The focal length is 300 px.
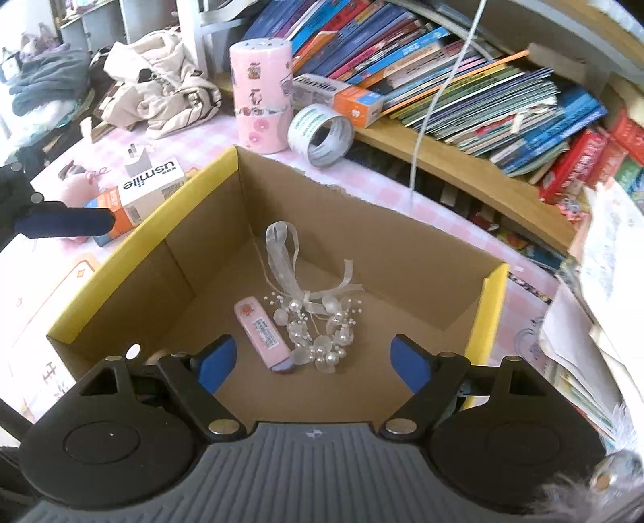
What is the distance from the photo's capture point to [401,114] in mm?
408

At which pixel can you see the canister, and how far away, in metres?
[262, 95], 0.345 metres

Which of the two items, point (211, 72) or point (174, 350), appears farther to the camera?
point (211, 72)

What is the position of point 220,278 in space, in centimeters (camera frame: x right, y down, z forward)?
(-9.2, 1.0, 29.7)

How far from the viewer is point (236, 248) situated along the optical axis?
30.9 centimetres

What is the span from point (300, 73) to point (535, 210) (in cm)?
44.1

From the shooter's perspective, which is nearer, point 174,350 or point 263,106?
point 174,350

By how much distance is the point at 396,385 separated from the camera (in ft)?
0.81

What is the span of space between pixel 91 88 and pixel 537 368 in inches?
39.12

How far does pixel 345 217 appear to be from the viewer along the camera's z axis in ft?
0.78

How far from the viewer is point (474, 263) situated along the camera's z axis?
0.637 feet

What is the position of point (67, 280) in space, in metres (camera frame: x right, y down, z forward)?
(-0.317, 0.016, 0.298)

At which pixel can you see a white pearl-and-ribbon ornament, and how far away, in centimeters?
(318, 322), 26.3 centimeters

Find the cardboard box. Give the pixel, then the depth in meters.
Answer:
(193, 258), 0.256 meters

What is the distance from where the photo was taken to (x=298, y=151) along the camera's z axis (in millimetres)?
384

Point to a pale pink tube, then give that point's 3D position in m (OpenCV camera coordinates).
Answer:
(264, 334), at (-0.040, 0.057, 0.253)

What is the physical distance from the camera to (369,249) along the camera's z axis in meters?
0.25

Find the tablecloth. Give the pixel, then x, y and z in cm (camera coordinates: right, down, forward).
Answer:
(101,161), at (-39.1, -19.9, 43.6)

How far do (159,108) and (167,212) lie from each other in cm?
37.9

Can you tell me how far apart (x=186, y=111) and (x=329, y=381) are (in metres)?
0.49

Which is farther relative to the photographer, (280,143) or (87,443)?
(280,143)

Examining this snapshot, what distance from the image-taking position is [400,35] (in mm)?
308
